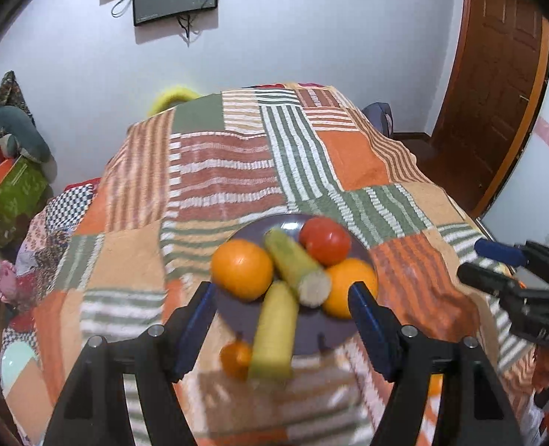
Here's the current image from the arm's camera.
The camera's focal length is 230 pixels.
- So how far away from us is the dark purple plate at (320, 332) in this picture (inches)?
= 8.4
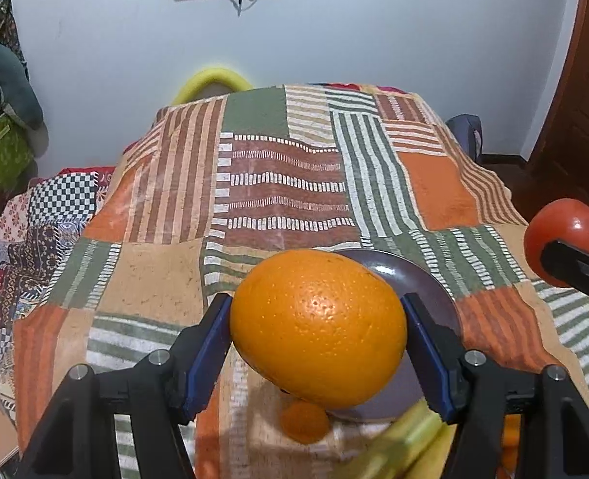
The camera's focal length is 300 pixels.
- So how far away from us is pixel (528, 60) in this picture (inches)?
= 45.6
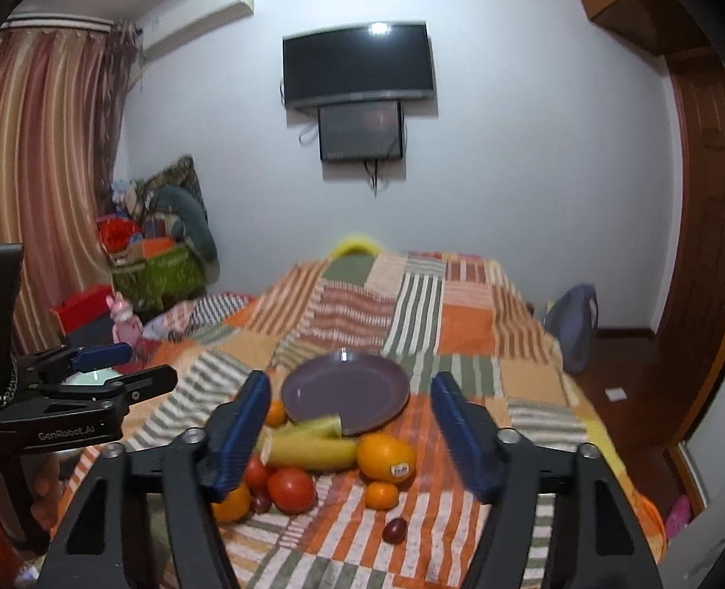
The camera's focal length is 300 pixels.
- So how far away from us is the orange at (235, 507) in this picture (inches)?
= 8.0
